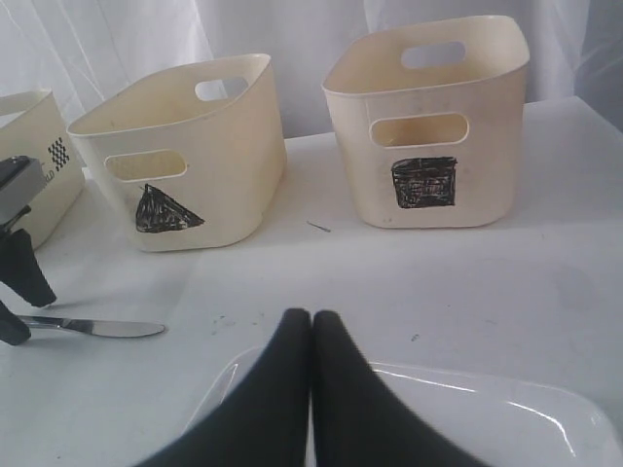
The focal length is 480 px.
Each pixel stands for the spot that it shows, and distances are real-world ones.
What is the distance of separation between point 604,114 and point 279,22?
0.506 meters

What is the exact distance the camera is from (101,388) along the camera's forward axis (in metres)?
0.412

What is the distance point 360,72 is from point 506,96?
0.782ft

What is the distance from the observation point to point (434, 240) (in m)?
0.488

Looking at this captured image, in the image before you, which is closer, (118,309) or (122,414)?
(122,414)

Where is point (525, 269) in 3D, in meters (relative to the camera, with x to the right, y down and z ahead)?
(0.189, 0.045, 0.427)

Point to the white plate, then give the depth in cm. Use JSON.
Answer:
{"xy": [545, 413], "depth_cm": 30.7}

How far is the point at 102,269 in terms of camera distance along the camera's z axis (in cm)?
58.2

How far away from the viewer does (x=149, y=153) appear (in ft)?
1.521

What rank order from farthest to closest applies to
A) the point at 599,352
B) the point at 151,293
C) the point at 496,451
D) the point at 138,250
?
the point at 138,250, the point at 151,293, the point at 599,352, the point at 496,451

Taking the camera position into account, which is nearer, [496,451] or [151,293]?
[496,451]

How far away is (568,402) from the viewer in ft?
1.020

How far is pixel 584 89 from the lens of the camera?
740 mm

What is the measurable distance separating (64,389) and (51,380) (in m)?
0.023

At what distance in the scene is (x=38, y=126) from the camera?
2.185ft

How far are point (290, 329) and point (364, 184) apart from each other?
15.42 inches

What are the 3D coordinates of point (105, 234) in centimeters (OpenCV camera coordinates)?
(-28.0, 2.2, 65.9)

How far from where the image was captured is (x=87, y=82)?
82.1cm
